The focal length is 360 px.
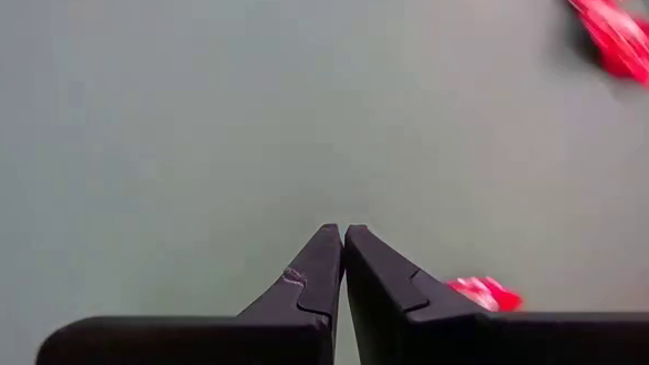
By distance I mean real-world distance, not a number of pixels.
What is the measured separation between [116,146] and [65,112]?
33mm

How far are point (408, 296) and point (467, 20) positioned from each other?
272 millimetres

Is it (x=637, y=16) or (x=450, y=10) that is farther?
(x=637, y=16)

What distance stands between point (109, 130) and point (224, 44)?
0.279ft

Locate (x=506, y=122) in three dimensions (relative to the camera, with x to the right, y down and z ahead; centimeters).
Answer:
(13.2, -4.3, 26.5)

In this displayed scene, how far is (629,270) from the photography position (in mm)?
261

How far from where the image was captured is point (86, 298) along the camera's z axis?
0.177m

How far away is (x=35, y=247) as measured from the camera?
177 millimetres

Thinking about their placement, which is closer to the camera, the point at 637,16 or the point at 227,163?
the point at 227,163

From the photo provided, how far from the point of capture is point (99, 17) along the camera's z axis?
8.26 inches

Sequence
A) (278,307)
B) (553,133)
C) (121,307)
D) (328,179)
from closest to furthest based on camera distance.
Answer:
(278,307)
(121,307)
(328,179)
(553,133)

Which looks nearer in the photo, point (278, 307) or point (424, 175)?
point (278, 307)

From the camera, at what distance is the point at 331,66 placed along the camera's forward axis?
0.239 metres

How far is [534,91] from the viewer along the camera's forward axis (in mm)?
277

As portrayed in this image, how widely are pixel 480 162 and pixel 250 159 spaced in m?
0.155

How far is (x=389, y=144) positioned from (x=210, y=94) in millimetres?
116

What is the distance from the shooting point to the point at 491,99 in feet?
0.872

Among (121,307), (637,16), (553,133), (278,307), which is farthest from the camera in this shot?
(637,16)

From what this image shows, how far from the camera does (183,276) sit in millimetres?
191

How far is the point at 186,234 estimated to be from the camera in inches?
7.71

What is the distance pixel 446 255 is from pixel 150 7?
0.240m

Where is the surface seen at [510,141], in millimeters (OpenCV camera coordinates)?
(132, -29, 262)

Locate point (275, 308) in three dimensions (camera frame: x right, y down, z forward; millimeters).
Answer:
(-8, 21, 60)
